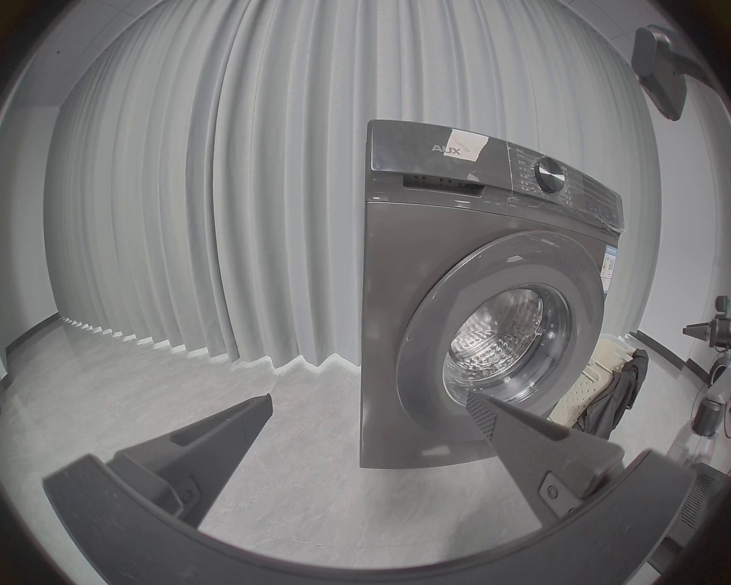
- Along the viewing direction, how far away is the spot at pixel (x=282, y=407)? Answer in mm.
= 717
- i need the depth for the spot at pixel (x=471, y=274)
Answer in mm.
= 266
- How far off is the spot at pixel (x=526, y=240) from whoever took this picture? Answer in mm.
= 245
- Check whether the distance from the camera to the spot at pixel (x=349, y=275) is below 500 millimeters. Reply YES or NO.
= NO
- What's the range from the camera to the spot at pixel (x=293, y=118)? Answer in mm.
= 617
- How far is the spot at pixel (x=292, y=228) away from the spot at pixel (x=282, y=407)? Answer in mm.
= 726
